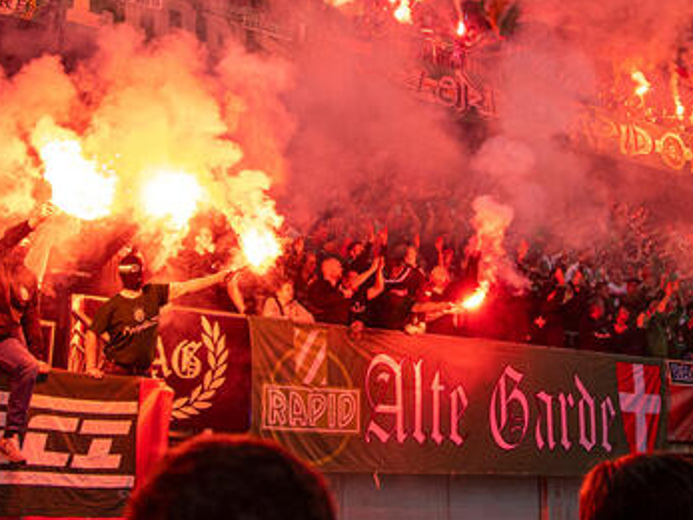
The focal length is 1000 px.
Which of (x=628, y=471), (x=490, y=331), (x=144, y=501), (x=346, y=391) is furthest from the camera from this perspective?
(x=490, y=331)

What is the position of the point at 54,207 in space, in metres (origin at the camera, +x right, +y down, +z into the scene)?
(-2.46, -0.46, 8.79)

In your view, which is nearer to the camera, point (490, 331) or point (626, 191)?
point (490, 331)

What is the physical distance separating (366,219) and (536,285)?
1978 millimetres

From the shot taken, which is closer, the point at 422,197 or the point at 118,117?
the point at 118,117

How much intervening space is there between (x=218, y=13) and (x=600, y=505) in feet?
36.9

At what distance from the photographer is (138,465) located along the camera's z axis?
763cm

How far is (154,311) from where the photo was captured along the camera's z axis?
7823 mm

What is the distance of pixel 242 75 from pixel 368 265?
3554mm

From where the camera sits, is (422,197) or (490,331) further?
(422,197)

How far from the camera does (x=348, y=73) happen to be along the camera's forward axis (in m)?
13.5

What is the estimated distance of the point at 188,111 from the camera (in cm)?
1089

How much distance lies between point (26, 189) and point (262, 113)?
3.07 m

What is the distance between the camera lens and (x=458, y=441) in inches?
366

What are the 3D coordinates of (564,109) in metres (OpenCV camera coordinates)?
(3.45, -2.39, 15.57)

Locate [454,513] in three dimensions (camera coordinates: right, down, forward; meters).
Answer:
(1.03, 2.38, 9.64)

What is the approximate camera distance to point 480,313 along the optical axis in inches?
404

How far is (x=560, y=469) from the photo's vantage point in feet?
32.7

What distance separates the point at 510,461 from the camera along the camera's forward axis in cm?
962

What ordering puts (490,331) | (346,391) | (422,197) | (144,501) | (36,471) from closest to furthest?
(144,501) → (36,471) → (346,391) → (490,331) → (422,197)

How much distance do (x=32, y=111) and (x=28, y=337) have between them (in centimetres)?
410

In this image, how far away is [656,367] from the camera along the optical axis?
1067 centimetres

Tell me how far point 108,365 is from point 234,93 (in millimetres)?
4778
